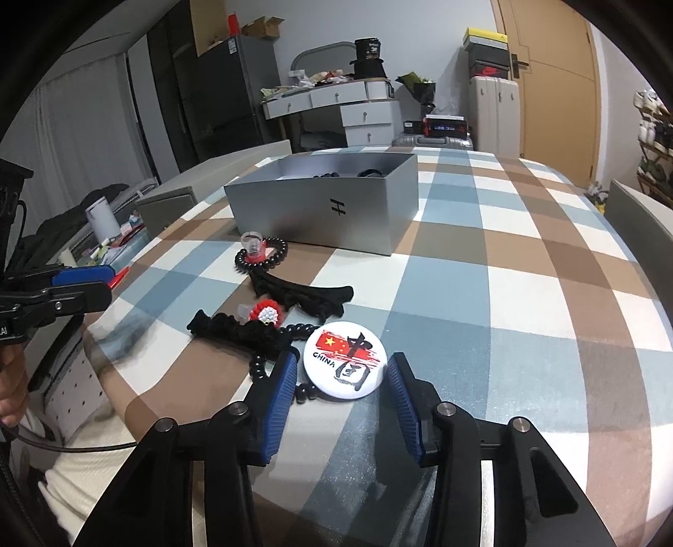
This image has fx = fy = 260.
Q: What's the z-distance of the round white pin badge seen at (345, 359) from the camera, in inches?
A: 4.9
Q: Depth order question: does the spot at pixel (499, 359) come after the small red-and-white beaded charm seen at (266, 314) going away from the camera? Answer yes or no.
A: No.
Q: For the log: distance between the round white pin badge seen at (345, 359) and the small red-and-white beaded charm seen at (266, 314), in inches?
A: 2.2
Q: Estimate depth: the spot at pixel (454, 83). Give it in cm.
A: 134.7
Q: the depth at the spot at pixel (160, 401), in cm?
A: 12.5
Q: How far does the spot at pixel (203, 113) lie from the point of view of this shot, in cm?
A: 169.0
